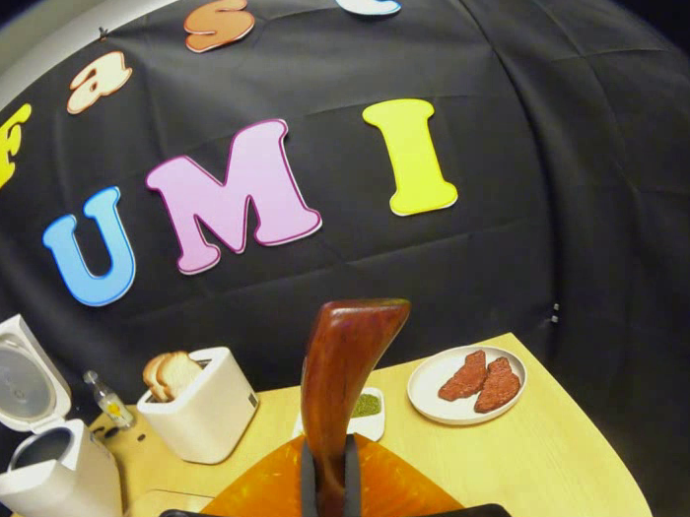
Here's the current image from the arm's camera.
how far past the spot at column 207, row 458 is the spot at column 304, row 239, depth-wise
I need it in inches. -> 11.3
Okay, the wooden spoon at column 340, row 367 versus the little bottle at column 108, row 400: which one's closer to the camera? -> wooden spoon
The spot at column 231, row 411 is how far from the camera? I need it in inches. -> 18.9
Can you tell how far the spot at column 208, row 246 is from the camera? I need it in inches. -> 26.6
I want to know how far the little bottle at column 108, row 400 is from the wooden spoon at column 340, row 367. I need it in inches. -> 30.4
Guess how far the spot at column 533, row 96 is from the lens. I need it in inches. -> 24.1
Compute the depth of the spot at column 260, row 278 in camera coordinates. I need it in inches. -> 27.3
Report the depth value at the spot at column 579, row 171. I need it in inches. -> 23.1
